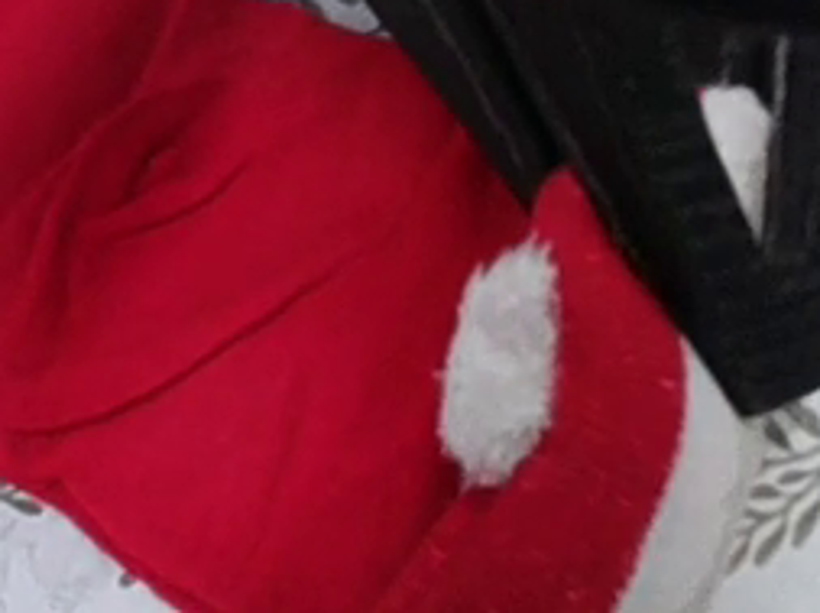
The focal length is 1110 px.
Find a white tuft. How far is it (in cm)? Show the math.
Position in the image: (503, 355)
Opposite edges: (491, 486), (509, 250)
Size in the image = √((509 − 491)² + (486 − 250)²) = 237 px
True size ≈ 2.3 cm
Distance from the camera = focal length × true size ÷ size in the image = 1110 × 2.3 ÷ 237 = 10.8 cm
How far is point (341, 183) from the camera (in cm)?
15.3
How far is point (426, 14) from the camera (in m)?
0.116
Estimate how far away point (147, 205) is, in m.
0.161
